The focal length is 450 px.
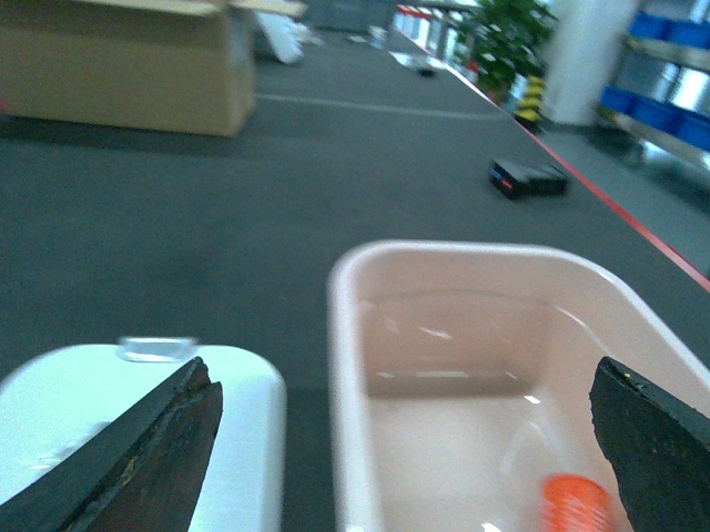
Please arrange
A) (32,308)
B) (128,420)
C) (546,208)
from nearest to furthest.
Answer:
(128,420), (32,308), (546,208)

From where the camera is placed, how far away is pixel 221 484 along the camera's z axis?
333 millimetres

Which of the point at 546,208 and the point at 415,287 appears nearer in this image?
the point at 415,287

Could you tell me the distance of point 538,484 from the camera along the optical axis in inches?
14.02

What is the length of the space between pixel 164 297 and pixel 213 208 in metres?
0.225

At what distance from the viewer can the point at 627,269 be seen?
68.6 centimetres

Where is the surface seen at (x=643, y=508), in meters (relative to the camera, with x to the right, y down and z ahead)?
(0.053, 0.044, 0.084)

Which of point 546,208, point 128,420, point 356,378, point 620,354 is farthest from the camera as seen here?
point 546,208

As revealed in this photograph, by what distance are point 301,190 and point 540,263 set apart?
0.506 meters

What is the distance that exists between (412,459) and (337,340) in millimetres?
160

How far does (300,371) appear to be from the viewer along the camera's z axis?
444 millimetres

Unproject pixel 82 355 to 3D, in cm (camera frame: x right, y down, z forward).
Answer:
(-26.4, 7.5, 42.0)

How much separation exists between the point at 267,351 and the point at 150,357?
0.111 m

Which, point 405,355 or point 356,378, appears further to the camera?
point 405,355

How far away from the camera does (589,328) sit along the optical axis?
0.372 metres

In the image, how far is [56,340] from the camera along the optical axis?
45.0 centimetres

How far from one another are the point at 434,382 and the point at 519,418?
0.084 meters

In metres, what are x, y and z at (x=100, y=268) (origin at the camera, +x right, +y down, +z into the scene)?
(-0.322, -0.009, 0.548)

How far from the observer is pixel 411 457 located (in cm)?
37.2

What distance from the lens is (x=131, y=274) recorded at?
0.546 metres

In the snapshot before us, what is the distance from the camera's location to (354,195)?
0.796m

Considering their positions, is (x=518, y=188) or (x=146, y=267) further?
(x=518, y=188)

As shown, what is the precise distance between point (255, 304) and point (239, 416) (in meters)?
0.167
